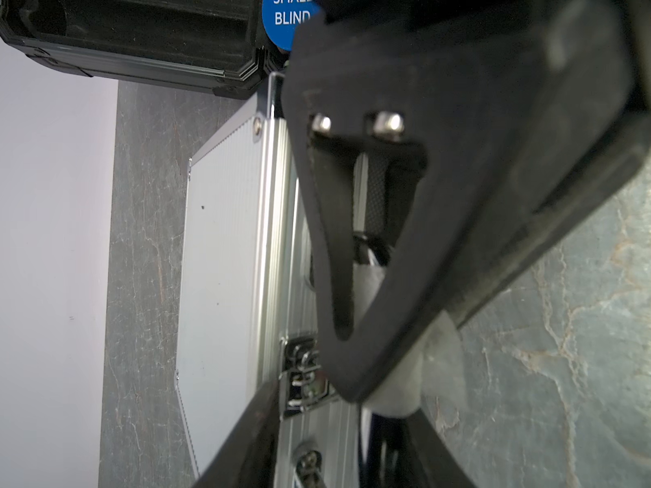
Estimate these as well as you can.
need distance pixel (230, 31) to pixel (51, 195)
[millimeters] Approx. 437 mm
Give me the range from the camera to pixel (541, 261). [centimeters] Approx. 16.5 cm
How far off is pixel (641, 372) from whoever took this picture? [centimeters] Approx. 14.2 cm
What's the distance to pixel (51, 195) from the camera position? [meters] Approx. 0.462 m
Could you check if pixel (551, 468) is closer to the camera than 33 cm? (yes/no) Yes
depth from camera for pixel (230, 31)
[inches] Approx. 10.2 in
